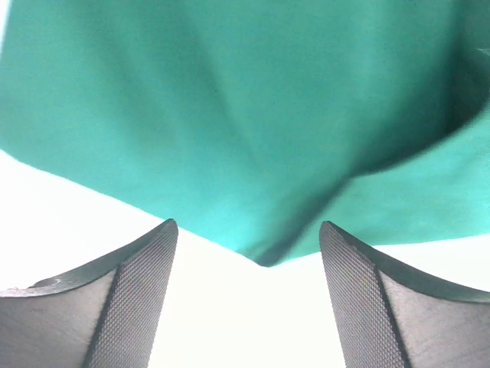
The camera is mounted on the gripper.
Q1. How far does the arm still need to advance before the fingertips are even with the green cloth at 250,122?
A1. 2.5 inches

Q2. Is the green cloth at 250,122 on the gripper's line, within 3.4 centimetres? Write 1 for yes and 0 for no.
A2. 1

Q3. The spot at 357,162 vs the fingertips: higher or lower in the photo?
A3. higher

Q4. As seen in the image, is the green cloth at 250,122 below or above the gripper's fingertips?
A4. above

